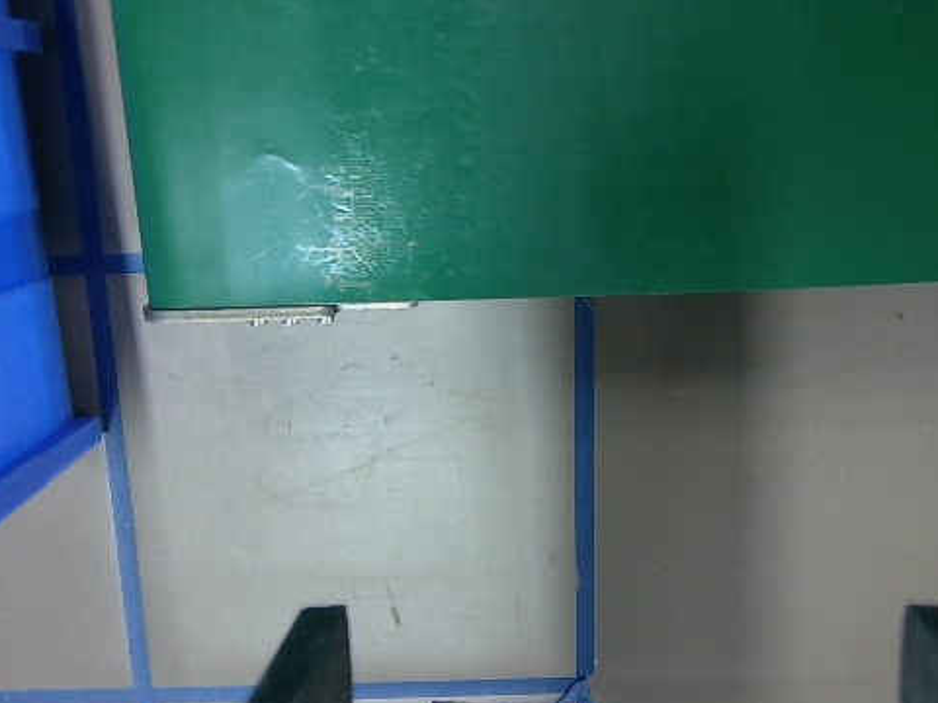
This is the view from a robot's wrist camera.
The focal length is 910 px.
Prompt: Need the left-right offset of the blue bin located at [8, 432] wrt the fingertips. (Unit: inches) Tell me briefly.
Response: Looks like 10.2 inches left.

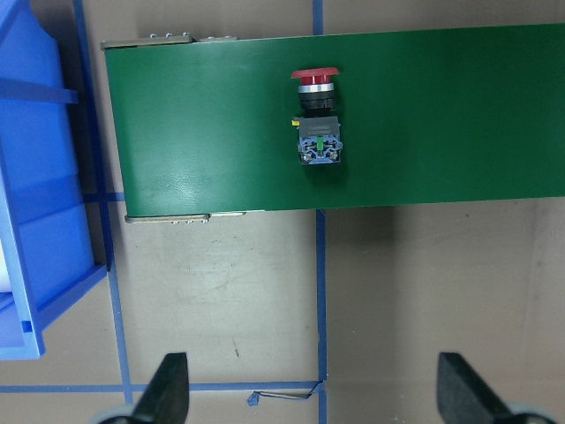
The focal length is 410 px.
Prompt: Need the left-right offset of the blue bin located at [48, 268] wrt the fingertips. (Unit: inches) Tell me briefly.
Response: Looks like 9.1 inches left.

